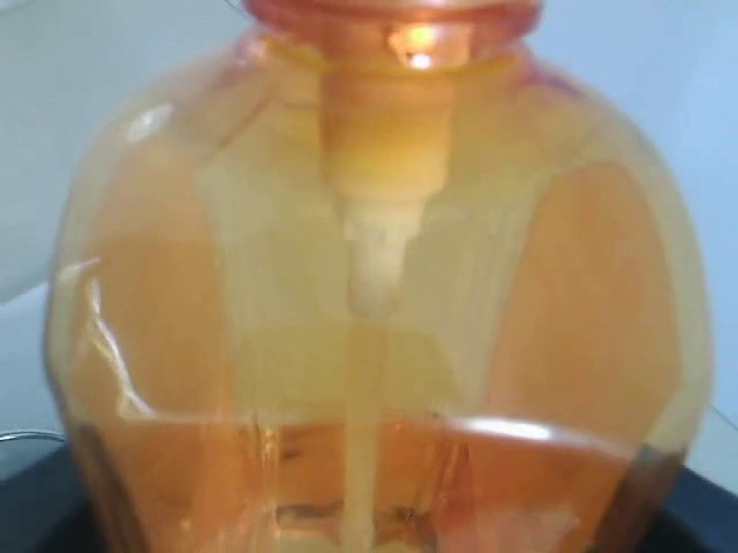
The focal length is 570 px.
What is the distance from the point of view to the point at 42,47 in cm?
81.8

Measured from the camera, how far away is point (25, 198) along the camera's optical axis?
640 mm

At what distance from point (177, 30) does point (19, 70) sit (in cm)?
21.9

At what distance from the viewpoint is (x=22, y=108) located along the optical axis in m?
0.737

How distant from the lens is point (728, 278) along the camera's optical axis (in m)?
0.422

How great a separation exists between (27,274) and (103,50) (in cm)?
38.7

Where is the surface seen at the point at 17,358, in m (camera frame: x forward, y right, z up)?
(0.512, -0.312, -0.095)

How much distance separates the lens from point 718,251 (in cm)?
41.7

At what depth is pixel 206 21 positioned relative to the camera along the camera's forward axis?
32.80 inches

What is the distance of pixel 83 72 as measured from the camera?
77.7cm

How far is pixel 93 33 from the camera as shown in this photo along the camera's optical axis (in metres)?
0.833

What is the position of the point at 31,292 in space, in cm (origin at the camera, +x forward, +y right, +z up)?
(55.6, -32.5, -3.9)
